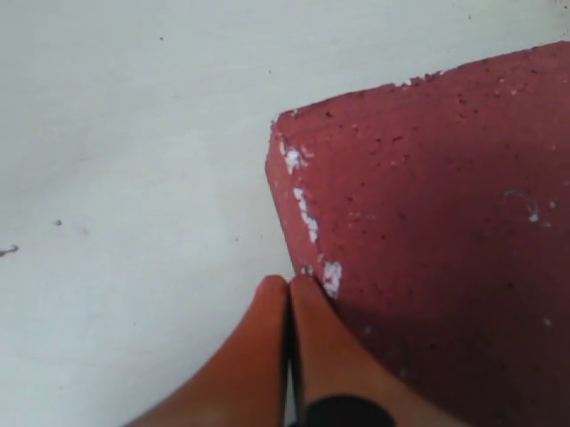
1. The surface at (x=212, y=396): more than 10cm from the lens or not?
no
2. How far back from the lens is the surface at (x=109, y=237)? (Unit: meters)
Measured from the camera, the surface at (x=109, y=237) is 0.153m away.
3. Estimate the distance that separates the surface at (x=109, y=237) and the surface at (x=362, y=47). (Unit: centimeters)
From the surface at (x=109, y=237) to the surface at (x=362, y=47) it is 12.4cm.
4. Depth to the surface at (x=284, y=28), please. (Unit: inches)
From the viewpoint of this photo, the surface at (x=284, y=28) is 7.2in away.
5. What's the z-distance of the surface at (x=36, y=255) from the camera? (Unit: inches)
The surface at (x=36, y=255) is at a depth of 5.9in.
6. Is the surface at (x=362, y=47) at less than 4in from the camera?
no
